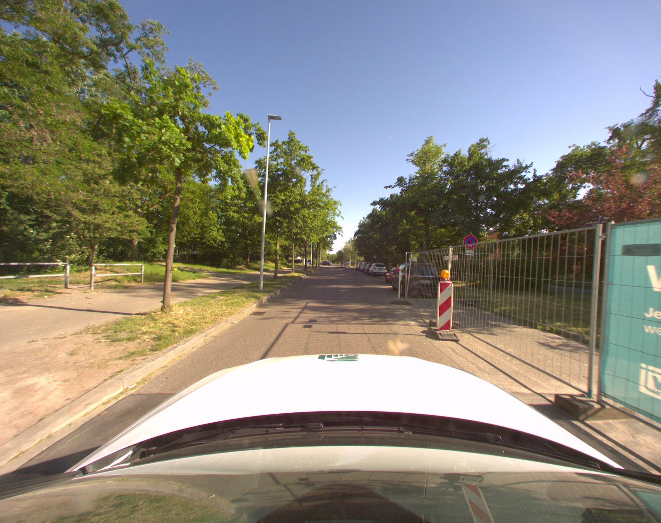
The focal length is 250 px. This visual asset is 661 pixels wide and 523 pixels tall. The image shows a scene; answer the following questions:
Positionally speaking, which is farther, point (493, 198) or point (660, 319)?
point (493, 198)

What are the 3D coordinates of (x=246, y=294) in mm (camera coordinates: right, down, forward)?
(-3675, 1401, 10242)

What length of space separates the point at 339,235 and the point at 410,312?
95.1 feet

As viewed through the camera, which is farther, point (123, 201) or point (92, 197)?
point (123, 201)

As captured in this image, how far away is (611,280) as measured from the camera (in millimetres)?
2561

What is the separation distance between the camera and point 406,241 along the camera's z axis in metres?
28.5

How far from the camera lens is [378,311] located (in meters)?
7.81

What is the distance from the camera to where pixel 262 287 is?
1214 cm

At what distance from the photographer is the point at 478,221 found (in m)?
18.4

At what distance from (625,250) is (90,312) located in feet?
32.4

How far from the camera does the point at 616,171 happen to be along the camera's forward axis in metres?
6.69

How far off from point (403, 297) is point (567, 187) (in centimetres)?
2387

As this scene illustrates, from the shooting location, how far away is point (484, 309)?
30.0 feet

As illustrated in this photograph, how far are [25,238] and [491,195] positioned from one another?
28.1 m

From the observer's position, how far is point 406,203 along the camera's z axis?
60.8ft

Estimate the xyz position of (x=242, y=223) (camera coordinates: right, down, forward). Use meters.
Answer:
(-11.77, -4.63, 31.55)

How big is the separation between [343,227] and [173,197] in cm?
2979

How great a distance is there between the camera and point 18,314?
224 inches

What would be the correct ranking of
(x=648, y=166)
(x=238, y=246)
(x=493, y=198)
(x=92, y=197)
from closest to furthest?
(x=648, y=166) → (x=92, y=197) → (x=493, y=198) → (x=238, y=246)

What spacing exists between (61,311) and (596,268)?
10339 millimetres

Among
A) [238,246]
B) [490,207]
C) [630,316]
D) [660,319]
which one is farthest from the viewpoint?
[238,246]

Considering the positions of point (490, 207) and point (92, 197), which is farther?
point (490, 207)

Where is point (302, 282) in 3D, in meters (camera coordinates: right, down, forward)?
(-2.58, 1.72, 19.72)
